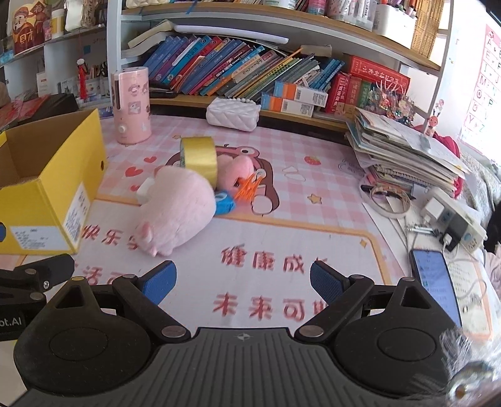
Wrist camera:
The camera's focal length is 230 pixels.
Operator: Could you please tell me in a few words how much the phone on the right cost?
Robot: Can't tell from the photo.
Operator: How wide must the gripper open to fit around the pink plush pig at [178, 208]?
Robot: 7.6 centimeters
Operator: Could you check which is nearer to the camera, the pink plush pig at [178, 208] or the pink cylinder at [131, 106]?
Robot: the pink plush pig
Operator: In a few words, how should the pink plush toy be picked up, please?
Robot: Squeeze gently around its body.
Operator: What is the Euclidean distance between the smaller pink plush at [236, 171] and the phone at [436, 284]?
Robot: 34.4 centimeters
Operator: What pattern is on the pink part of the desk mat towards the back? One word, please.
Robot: Checkered
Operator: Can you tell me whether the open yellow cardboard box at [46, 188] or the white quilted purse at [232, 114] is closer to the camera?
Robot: the open yellow cardboard box
